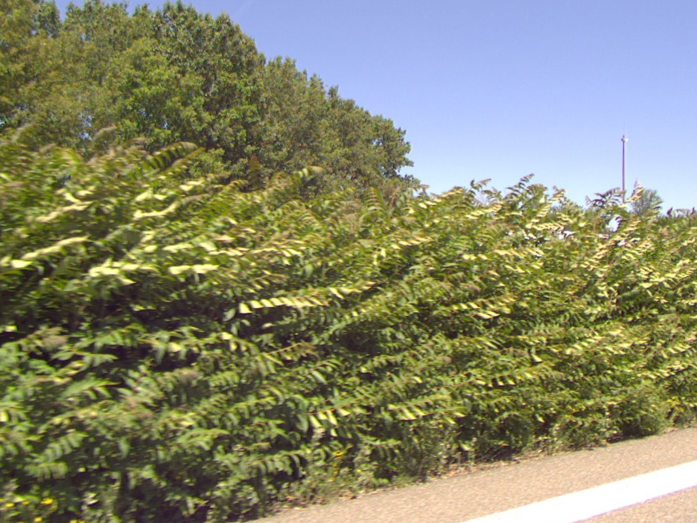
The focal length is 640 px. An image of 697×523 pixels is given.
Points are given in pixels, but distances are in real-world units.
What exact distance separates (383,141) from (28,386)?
72032 mm

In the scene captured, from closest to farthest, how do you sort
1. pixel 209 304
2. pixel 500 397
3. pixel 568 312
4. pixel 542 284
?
pixel 209 304
pixel 500 397
pixel 542 284
pixel 568 312

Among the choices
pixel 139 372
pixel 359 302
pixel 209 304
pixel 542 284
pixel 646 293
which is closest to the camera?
pixel 139 372

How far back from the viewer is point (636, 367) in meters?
6.61

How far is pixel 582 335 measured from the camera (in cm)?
702

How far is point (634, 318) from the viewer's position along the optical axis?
25.6 ft

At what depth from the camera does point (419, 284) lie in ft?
17.7

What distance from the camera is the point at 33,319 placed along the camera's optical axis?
153 inches

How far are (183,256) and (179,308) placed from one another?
571 millimetres

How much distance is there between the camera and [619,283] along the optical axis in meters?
7.37

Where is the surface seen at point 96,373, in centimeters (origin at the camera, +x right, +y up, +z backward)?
(-159, -68, -391)

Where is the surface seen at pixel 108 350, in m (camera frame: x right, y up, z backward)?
(-1.45, -0.51, -3.73)

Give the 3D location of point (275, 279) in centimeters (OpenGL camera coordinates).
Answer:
(-53, -12, -454)

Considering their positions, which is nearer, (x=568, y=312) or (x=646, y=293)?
(x=568, y=312)

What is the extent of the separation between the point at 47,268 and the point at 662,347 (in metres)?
6.10

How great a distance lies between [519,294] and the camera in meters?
6.17

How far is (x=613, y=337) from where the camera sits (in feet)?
22.8

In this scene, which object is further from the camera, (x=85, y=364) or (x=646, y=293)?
(x=646, y=293)

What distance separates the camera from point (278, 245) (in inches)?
194

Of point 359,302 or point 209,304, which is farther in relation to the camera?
point 359,302

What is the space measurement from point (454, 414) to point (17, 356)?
9.86 ft

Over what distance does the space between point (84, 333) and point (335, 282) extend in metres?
2.13

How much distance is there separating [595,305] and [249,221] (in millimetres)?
3903
